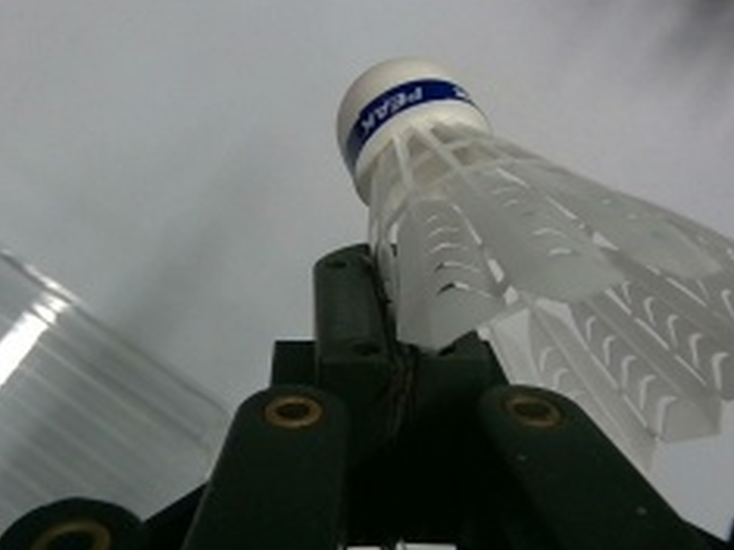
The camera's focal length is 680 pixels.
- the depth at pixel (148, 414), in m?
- 0.25 m
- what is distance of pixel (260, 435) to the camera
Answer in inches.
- 3 in
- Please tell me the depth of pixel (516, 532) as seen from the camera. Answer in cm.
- 7 cm
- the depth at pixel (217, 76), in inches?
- 12 in
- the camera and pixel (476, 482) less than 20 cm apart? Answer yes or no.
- Yes
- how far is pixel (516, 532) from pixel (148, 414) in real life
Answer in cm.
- 21 cm
